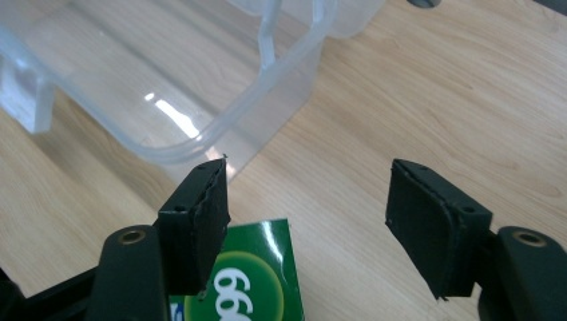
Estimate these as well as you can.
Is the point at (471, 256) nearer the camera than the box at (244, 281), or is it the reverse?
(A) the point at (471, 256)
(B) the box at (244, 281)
(A)
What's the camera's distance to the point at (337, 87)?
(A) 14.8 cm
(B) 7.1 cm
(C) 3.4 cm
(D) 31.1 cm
(D)
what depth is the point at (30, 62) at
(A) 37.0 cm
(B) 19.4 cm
(B)
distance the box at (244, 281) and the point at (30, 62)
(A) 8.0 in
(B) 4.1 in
(A)
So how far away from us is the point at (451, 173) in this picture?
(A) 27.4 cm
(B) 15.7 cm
(A)
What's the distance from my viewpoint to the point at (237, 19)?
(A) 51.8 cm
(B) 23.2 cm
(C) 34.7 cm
(C)
